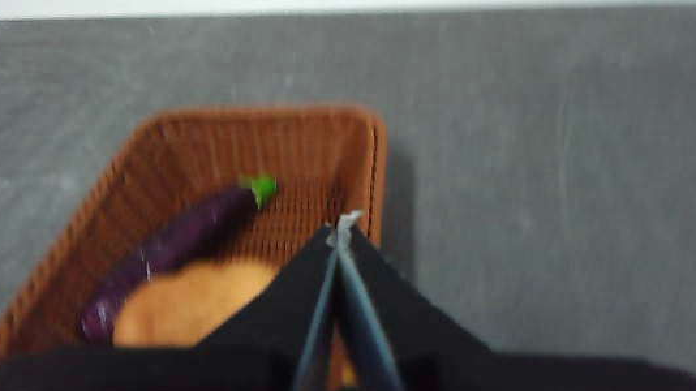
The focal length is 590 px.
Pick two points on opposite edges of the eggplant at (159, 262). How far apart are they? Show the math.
Real span ≈ 16.7 cm
Edges: (78, 329), (267, 176)
Apparent span = √((267 − 78)² + (329 − 176)²) = 243 px
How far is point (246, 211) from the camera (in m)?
0.420
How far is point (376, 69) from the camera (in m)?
0.637
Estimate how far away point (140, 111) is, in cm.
59.6
